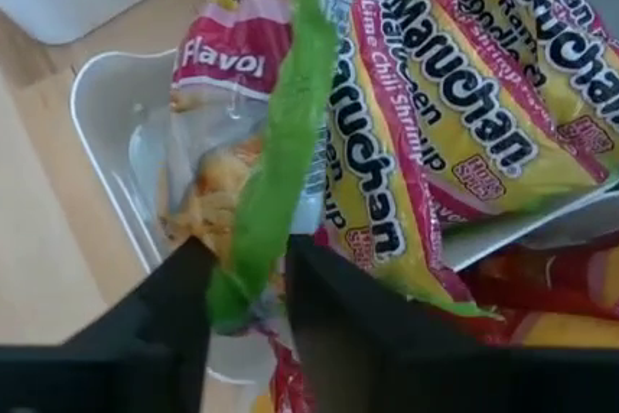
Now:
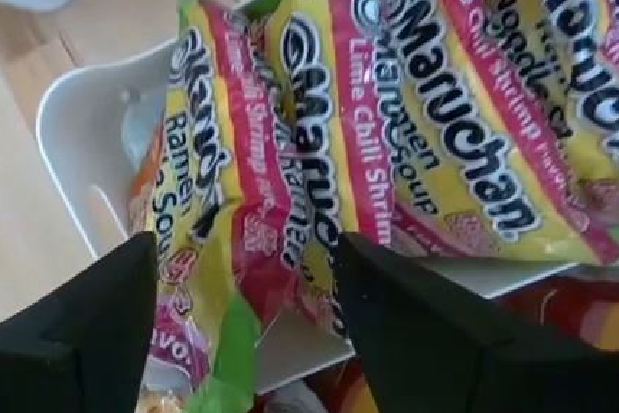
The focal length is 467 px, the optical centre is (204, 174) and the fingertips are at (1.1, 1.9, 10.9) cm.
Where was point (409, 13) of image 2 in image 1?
out of view
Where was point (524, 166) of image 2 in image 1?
[514, 104]
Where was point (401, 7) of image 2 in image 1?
out of view
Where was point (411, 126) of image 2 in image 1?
[414, 85]
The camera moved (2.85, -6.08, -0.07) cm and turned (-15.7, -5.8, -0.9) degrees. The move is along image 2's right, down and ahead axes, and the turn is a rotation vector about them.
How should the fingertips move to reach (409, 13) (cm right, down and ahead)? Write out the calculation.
Match in image 1: out of view, so can't triangulate
Depth: about 13.8 cm
Right of the camera = (x - centre x) * depth / focal length = (409 - 204) * 13.8 / 467 = 6.1 cm
Down from the camera = (y - centre y) * depth / focal length = (13 - 174) * 13.8 / 467 = -4.8 cm
From the fingertips = (right, down, depth) - fingertips = (6.1, -4.8, 13.8) - (1.1, 1.9, 10.9) = (5.0, -6.7, 2.9) cm
Would closing now pinch that exact spot? no
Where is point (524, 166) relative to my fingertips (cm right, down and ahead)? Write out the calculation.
Match in image 1: (514, 104)
Lens distortion: small
With the camera's turn undone = (514, 104) rotated by (15.7, 5.8, 0.9) degrees = (622, -42)
Parallax in y = -42 - 166 = -208 px
Pixels from centre = -42 - 174 = -216 px
Depth = (focal length * move down - pixels from centre * move ahead) / parallax = (467 * (-6.08) - (-216) * (-0.07)) / (-208) = (-2839.36 - 15.12) / (-208) = -2854.48 / (-208) = 13.7 cm
Right of the camera = (x - centre x) * depth / focal length = (524 - 204) * 13.7 / 467 = 9.4 cm
Down from the camera = (y - centre y) * depth / focal length = (166 - 174) * 13.7 / 467 = -0.2 cm
From the fingertips = (right, down, depth) - fingertips = (9.4, -0.2, 13.7) - (1.1, 1.9, 10.9) = (8.3, -2.1, 2.8) cm
Would closing now pinch that exact spot? no
